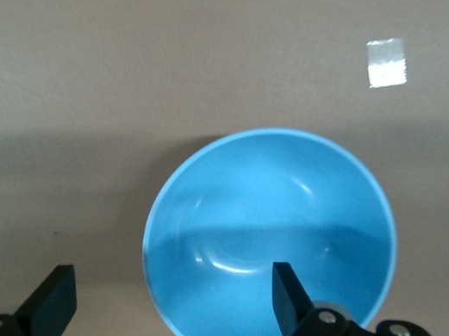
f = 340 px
Is the blue bowl at 264,196 sitting left or right of the fingertips?
A. left B. right
B
Tell me the along-axis distance from the gripper's tips to the blue bowl at 264,196.
A. 5.8 cm B. 8.7 cm
A
Tell me the up/down offset of the blue bowl at 264,196 relative to the end effector's line of sight in the wrist image.
A. down by 2.2 cm B. up by 2.2 cm
B
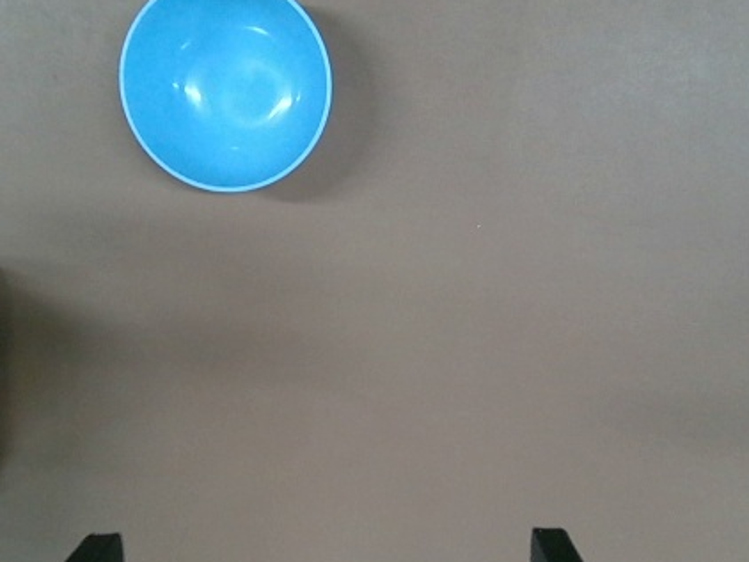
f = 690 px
Is the blue bowl at 224,62 sitting left or right of the fingertips?
A. right B. left
B
Tell me the along-axis distance from the gripper's tips to the blue bowl at 224,62.
A. 20.1 cm B. 12.4 cm C. 7.7 cm D. 32.6 cm
D
Tell me the up/down offset of the blue bowl at 224,62 relative to the end effector's line of sight in the wrist image.
A. up by 18.7 cm B. down by 18.7 cm
A
